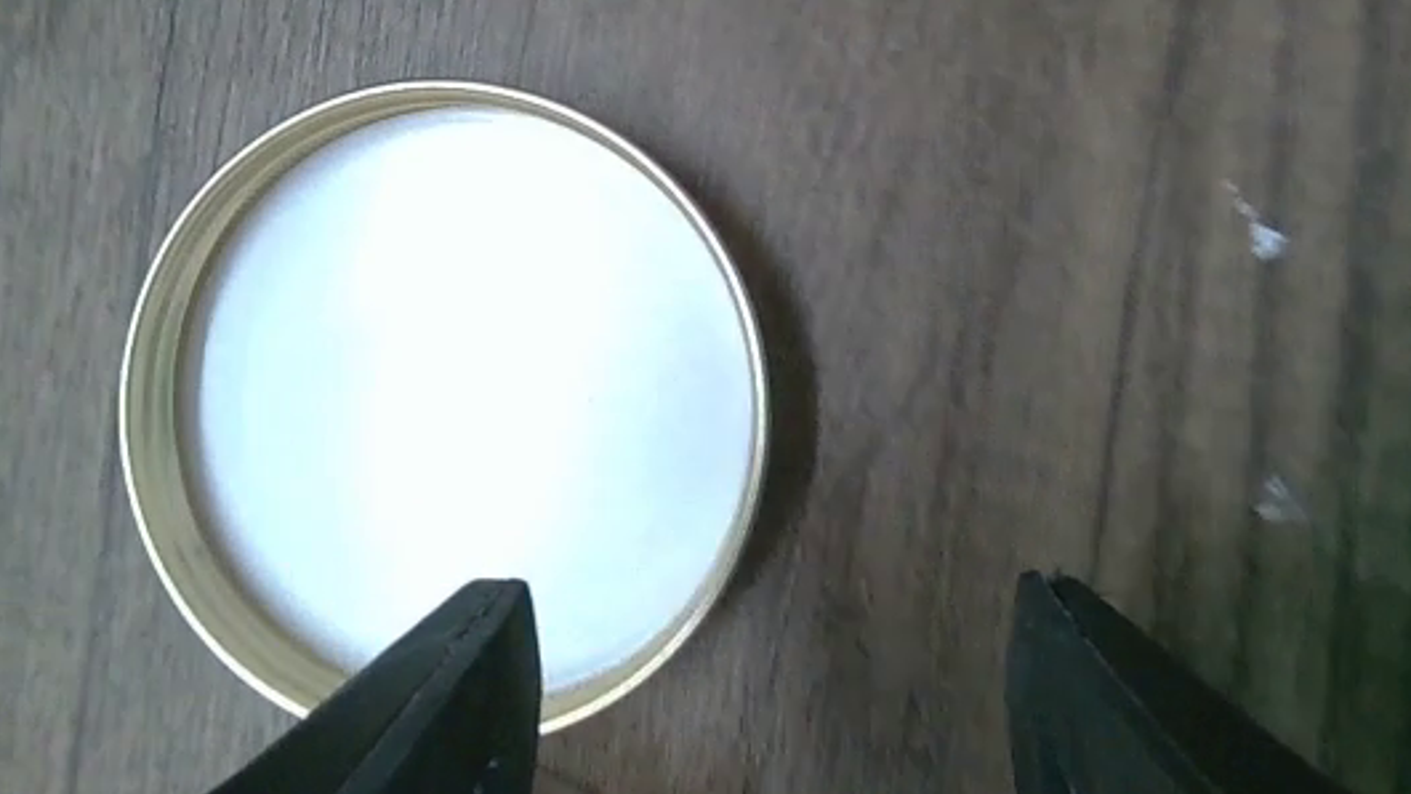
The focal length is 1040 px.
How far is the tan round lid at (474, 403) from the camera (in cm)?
14.5
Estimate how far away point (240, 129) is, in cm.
14.7
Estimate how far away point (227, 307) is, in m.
0.144
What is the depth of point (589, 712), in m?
0.132
